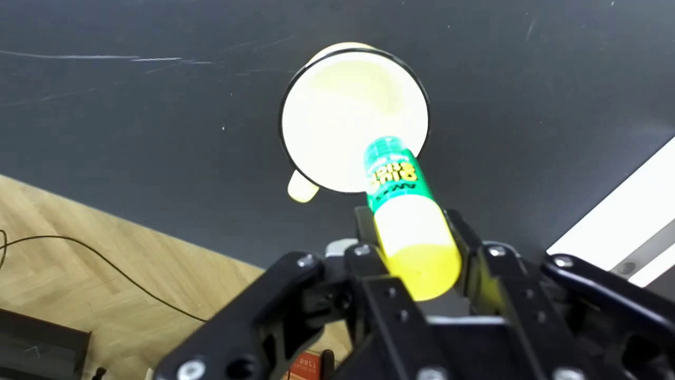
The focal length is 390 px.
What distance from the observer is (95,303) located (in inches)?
54.39

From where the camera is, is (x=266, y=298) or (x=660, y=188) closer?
(x=266, y=298)

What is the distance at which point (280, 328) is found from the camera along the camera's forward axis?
0.099 m

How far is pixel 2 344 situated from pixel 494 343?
1.778 meters

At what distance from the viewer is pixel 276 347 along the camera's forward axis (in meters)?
0.099

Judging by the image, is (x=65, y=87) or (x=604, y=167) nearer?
(x=65, y=87)

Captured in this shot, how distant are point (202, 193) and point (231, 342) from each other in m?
0.295

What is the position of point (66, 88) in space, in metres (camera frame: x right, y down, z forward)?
(-0.222, -0.084, 0.314)

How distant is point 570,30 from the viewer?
0.990 ft

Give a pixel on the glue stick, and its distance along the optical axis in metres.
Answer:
(406, 211), 0.156 metres

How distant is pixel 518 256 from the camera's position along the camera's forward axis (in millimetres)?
126

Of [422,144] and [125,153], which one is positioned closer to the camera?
[422,144]

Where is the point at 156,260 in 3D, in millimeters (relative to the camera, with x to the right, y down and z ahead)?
(-613, 229, 1297)

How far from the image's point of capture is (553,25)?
30.0 cm

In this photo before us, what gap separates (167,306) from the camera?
1395mm

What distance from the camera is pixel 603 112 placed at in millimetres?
332

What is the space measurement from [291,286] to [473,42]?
272mm

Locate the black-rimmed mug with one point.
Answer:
[337,116]

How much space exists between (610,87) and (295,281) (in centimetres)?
33.9
